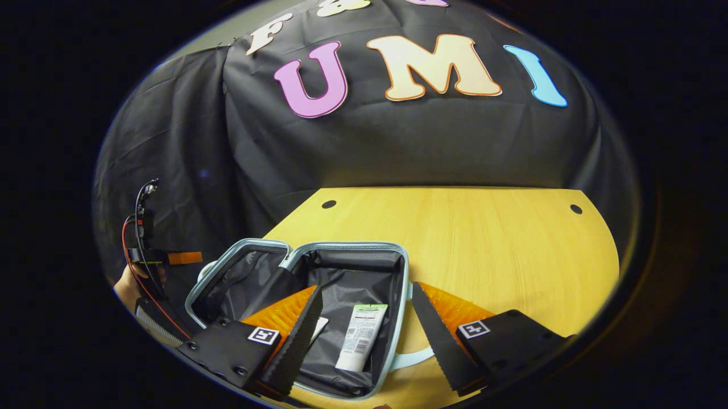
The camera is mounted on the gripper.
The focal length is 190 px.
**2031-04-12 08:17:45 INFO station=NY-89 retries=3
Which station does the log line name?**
The log line names station NY-89.

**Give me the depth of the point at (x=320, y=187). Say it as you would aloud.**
seventy-four centimetres

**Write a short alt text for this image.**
A fisheye view of a gripper reaching over an open case on a wooden table, with colourful letters on a dark backdrop.

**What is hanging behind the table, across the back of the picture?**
A black cloth

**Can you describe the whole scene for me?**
A gripper with orange and black fingers is held over a small open case on a light wooden table. A white and green tube lies inside the case. Behind the table is a black cloth decorated with large colourful letters, and part of another device is visible on the left.

